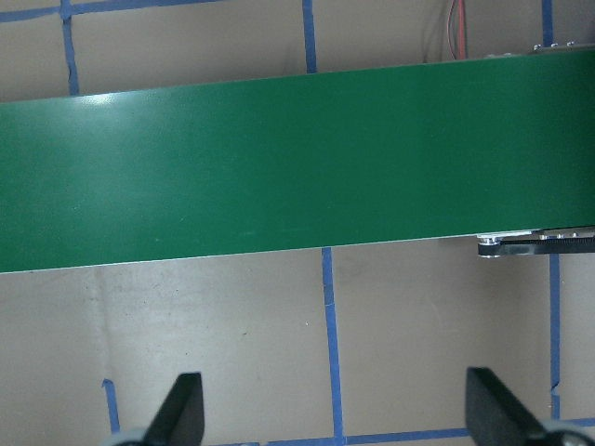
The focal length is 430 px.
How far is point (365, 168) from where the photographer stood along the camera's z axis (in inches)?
14.60

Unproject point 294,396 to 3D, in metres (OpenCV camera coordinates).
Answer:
(-0.006, 0.188, 0.470)

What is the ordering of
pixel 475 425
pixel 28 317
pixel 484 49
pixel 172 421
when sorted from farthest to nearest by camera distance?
pixel 28 317 → pixel 484 49 → pixel 475 425 → pixel 172 421

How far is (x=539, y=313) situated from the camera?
1.497 ft

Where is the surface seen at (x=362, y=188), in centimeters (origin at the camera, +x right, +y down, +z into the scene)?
(5.4, -3.0, 37.2)

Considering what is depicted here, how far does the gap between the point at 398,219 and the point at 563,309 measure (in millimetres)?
231

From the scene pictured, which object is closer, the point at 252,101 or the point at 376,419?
the point at 252,101

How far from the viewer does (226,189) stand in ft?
1.230

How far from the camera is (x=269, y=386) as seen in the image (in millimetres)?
469

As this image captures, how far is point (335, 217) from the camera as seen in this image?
375mm

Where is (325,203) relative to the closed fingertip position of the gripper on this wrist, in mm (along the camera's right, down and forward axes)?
(11, -74, 214)

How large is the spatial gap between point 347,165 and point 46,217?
10.52 inches

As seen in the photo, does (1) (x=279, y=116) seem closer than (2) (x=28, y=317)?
Yes

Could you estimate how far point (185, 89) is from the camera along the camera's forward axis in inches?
14.47

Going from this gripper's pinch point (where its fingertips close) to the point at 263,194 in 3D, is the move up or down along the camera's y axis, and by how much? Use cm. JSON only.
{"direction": "up", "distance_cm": 8.2}

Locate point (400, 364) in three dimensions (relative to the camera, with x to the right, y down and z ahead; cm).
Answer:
(10.8, 15.2, 46.4)

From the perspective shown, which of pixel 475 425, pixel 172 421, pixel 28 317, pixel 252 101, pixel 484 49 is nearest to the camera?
pixel 172 421

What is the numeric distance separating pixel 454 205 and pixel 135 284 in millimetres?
329

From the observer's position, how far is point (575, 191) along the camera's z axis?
0.371m

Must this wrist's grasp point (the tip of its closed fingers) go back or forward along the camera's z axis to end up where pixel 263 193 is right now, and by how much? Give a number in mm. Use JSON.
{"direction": "forward", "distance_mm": 214}

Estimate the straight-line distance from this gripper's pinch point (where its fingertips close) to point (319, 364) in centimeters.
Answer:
32.0

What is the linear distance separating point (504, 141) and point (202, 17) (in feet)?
1.013

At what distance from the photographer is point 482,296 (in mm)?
455

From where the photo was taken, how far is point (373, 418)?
0.471m

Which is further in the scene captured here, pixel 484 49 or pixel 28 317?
pixel 28 317

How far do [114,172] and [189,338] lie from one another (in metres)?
0.195

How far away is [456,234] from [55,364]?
43.7cm
